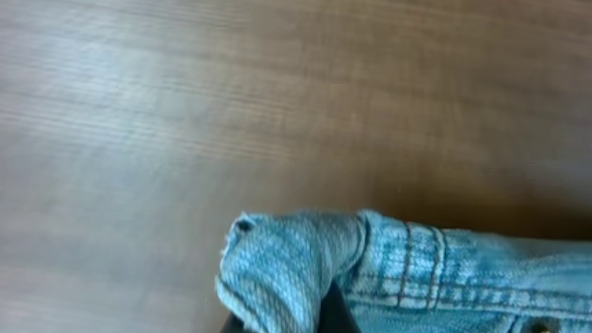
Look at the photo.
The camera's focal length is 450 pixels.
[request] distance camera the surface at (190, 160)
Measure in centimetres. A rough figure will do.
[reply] 18 centimetres
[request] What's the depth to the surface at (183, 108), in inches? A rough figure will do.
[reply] 7 inches
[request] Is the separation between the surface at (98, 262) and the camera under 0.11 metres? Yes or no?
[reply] no
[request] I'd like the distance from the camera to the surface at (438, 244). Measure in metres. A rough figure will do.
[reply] 0.15 metres
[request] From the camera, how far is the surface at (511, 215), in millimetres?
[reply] 174 millimetres
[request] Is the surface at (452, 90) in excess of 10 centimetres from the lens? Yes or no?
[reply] yes
